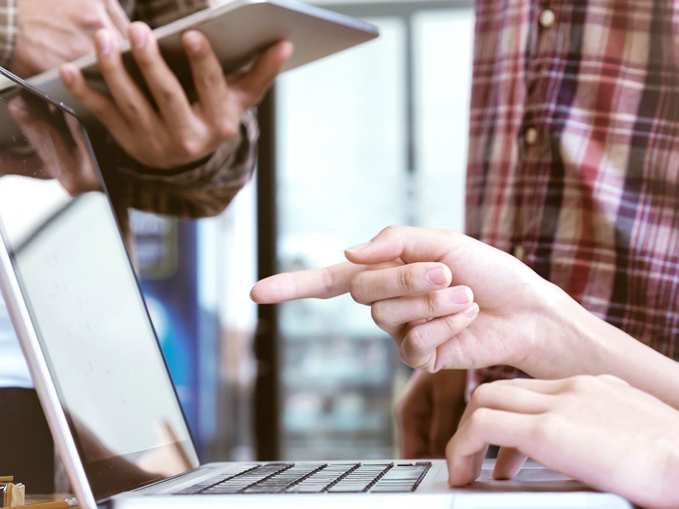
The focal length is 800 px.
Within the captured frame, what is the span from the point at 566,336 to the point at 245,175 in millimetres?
551

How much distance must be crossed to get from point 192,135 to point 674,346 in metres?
0.58

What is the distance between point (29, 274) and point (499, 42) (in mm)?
743

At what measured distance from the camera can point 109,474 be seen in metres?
0.47

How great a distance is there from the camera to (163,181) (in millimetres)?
1000

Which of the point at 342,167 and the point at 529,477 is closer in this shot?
the point at 529,477

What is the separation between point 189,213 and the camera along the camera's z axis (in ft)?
3.62

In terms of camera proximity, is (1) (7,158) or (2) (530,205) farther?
(2) (530,205)

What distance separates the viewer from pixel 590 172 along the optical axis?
90 cm

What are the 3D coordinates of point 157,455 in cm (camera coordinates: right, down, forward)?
(-13, 15, 58)

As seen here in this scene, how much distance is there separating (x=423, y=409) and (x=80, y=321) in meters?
0.59

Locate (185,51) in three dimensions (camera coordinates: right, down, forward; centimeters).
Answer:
(-15, -20, 78)

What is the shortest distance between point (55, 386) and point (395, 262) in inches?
12.5

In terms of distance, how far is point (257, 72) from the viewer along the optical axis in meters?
0.88

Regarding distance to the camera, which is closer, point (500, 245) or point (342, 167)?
point (500, 245)

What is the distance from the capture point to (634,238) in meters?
0.89

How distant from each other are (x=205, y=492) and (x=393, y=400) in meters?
3.36

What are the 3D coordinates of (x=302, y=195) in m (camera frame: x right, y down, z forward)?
(-0.16, -0.26, 3.52)

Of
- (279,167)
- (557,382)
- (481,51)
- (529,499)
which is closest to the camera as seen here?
(529,499)

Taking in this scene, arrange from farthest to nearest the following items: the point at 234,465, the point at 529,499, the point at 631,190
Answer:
the point at 631,190 → the point at 234,465 → the point at 529,499

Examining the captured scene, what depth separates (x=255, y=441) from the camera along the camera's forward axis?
2938mm

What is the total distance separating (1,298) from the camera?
862 millimetres

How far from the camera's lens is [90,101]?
2.69ft
